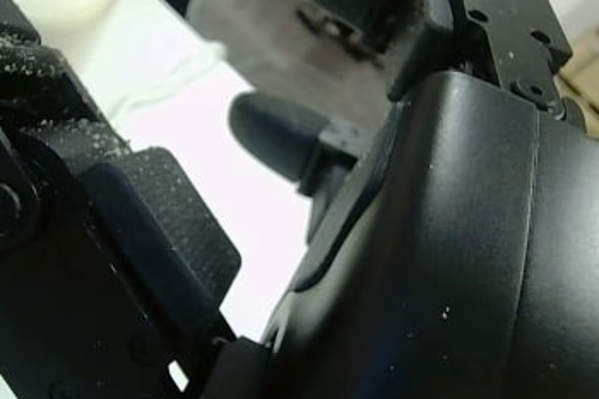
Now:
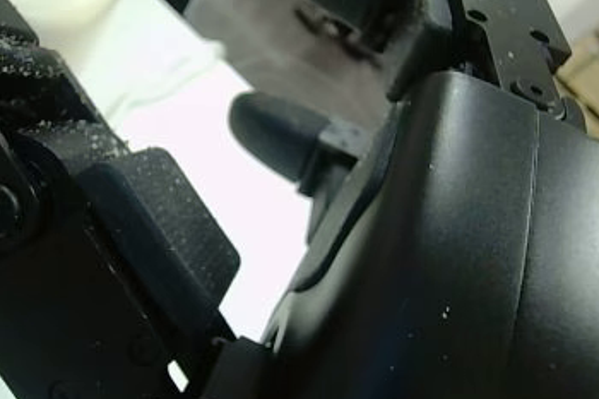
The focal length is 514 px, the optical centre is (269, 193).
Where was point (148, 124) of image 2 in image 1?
[149, 124]
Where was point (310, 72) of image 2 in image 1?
[311, 73]
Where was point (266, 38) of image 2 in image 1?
[267, 39]
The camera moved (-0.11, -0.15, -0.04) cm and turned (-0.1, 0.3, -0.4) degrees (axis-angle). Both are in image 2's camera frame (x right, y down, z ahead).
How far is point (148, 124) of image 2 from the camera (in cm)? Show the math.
In image 1: (149, 124)
Lens distortion: small
Corrected for the turn = (149, 124) rotated by (0.1, -0.3, 0.4) degrees = (147, 122)
Shift in y = 122 − 124 = -2 px, too small to triangulate
Depth by eye ≈ 45.2 cm
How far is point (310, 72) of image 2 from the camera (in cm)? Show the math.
In image 1: (311, 73)
Lens distortion: small
Corrected for the turn = (311, 73) rotated by (0.1, -0.3, 0.4) degrees = (309, 72)
Shift in x = 309 − 310 = -1 px, too small to triangulate
Depth by eye ≈ 278.6 cm
